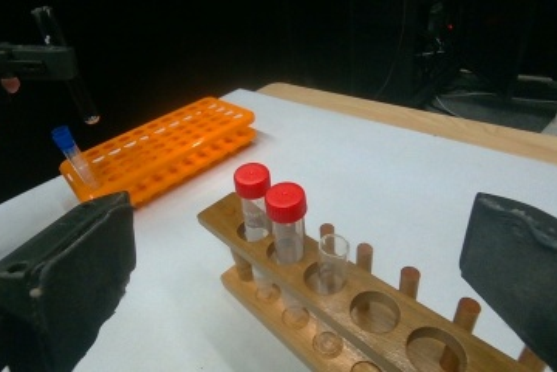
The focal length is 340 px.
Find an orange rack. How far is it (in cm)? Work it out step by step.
Pixel: (143, 161)
Endpoints: (76, 195), (252, 114)
Apparent size = sqrt((252 - 76)^2 + (195 - 114)^2) = 194 px
True size ≈ 23.6 cm
Depth = focal length * true size / apparent size = 340 * 23.6 / 194 = 41.4 cm
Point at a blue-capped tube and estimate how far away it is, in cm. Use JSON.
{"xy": [61, 135], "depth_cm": 33.0}
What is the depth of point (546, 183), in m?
0.323
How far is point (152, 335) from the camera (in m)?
0.267
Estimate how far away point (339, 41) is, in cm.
149.2
